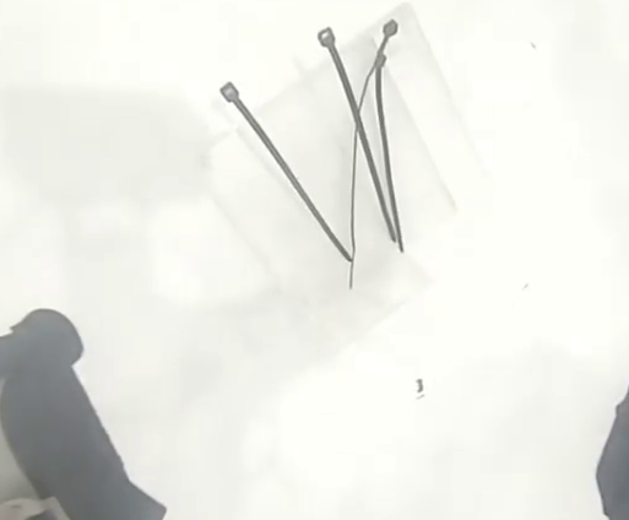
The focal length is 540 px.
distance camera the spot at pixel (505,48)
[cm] 25.4 cm.
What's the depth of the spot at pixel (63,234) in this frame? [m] 0.235 m.
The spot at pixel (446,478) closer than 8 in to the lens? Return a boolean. False
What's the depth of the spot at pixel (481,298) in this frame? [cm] 27.9 cm.
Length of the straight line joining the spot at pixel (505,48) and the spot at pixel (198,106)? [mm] 136 mm.
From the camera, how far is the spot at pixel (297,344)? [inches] 10.4 in.
